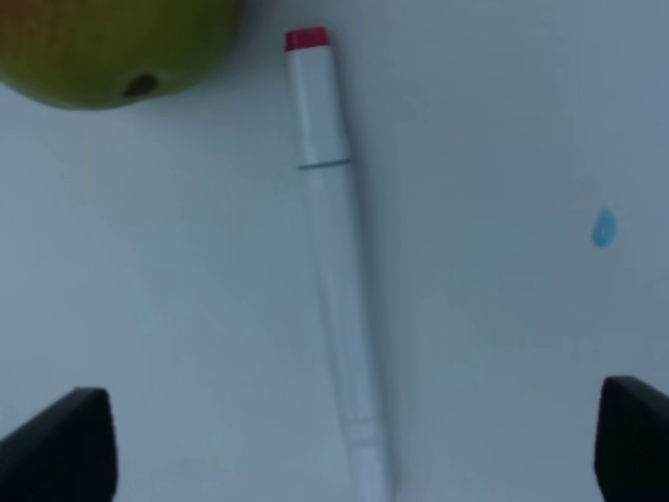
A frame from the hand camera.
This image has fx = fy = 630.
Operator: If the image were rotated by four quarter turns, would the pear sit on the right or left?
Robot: Left.
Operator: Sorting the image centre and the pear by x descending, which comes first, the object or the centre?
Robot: The centre.
